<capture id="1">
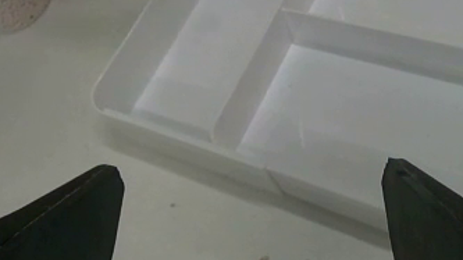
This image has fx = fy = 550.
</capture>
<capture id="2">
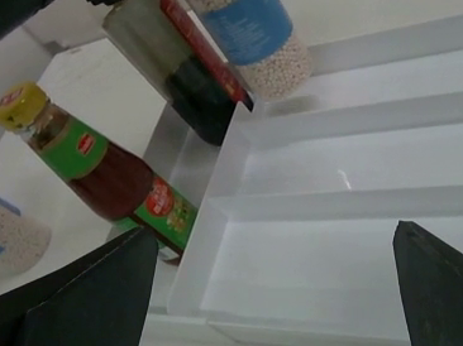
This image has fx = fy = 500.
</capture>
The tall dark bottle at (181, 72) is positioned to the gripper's left.
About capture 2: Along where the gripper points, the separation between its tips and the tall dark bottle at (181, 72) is 10.0 in.
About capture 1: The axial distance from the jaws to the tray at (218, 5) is 9.4 in.
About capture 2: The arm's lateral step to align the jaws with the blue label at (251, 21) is 0.8 in left.
